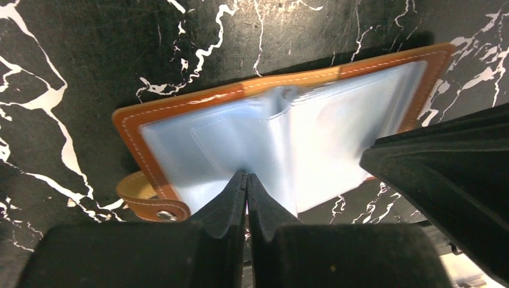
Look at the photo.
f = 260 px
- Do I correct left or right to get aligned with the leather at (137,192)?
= left
